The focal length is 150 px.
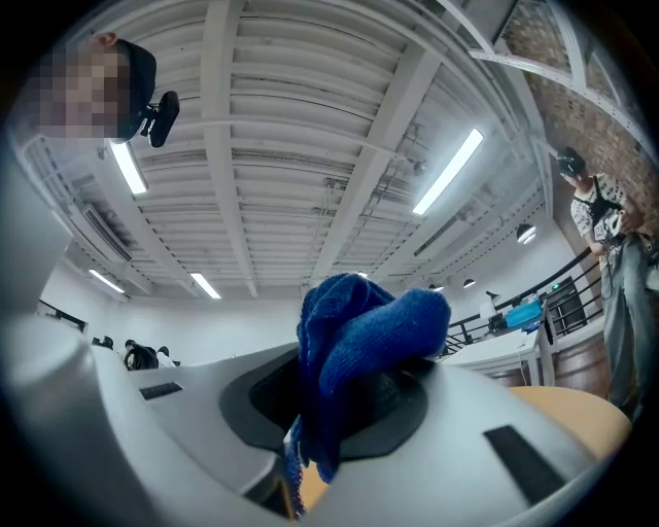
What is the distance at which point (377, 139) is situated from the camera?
122.6cm

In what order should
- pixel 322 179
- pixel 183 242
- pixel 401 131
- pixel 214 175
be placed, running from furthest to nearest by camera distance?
pixel 183 242
pixel 322 179
pixel 214 175
pixel 401 131

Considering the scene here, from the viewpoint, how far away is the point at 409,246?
3.096m

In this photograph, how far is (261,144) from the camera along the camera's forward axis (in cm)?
129.0

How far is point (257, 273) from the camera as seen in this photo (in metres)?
3.392

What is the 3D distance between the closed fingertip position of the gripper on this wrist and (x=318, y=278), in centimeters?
353.3

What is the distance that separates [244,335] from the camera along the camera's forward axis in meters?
3.198

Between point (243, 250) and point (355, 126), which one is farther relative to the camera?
point (243, 250)

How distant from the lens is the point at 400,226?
9.138 ft

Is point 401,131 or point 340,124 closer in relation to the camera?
point 401,131

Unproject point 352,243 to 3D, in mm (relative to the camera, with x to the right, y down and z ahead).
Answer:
(473, -359, 3013)

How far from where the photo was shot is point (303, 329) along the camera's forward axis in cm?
8.7

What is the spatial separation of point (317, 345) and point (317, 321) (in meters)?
0.014

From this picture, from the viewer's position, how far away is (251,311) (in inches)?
139.12

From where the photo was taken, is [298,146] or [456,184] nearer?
[298,146]

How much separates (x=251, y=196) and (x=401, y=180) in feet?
6.644

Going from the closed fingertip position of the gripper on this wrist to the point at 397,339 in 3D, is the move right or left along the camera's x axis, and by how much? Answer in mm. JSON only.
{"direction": "right", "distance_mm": 40}

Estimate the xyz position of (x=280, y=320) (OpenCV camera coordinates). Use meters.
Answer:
(-1.185, 1.460, 3.628)

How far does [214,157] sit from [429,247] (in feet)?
12.815

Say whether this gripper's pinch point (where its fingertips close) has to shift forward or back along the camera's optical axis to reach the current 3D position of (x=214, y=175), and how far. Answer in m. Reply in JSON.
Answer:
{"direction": "forward", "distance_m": 1.134}

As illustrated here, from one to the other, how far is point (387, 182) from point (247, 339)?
415.0 centimetres

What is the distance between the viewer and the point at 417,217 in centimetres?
260.9

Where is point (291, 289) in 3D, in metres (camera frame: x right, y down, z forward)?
(-0.992, 0.762, 4.123)

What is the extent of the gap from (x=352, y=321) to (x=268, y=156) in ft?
6.180

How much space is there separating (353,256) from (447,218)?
2.014 metres

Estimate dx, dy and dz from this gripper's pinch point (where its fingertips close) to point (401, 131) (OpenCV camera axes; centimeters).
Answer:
(66.1, -123.1, 97.8)

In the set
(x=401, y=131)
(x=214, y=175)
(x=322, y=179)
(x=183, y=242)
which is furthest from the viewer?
(x=183, y=242)
